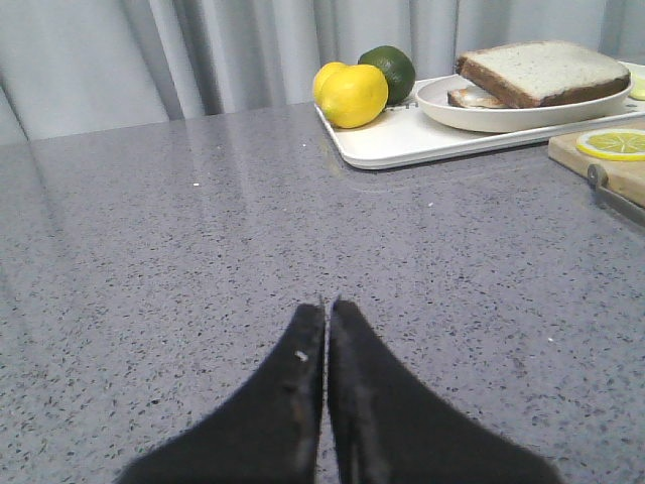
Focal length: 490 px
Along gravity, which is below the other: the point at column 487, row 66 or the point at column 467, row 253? point at column 467, row 253
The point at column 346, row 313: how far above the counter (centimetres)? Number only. 8.4
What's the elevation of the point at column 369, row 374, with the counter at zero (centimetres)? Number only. 9.1
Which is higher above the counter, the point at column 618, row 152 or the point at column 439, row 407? point at column 439, row 407
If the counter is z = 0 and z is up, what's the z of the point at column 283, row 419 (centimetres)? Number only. 9.6
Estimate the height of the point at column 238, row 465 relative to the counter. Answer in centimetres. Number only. 10.1
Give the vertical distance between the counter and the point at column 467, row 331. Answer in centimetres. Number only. 0.0
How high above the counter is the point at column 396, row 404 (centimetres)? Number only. 9.3
